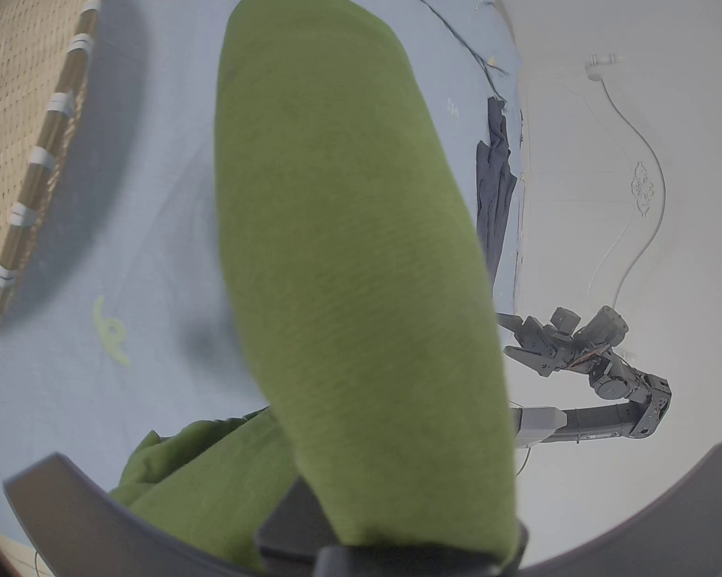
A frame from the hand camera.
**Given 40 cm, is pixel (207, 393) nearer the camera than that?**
yes

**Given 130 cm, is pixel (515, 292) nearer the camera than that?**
yes

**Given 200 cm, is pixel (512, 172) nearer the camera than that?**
yes

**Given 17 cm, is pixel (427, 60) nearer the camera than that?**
no

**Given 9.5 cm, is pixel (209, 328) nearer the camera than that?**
no

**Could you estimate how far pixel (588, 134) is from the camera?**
Approximately 25.1 in.

